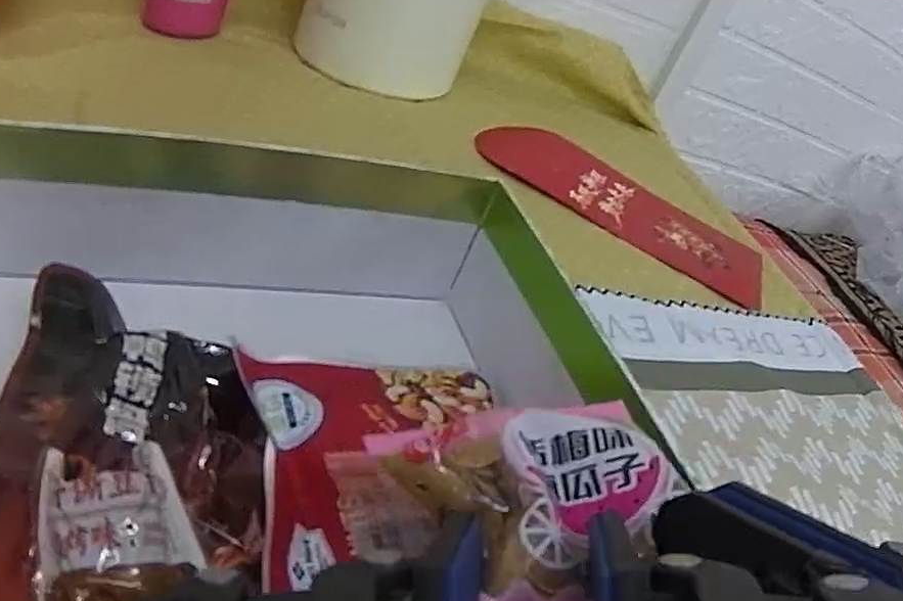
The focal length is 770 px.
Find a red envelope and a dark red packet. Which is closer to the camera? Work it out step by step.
Red envelope: at (624, 214), depth ≈ 52.5 cm
Dark red packet: at (100, 479), depth ≈ 16.6 cm
Compare the depths: 16.6 < 52.5
Answer: dark red packet
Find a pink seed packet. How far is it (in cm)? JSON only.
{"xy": [562, 479], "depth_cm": 15.7}
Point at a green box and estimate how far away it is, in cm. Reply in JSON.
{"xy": [164, 149], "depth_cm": 24.1}
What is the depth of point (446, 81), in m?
0.549
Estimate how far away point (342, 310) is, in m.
0.318
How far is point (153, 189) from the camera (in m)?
0.249
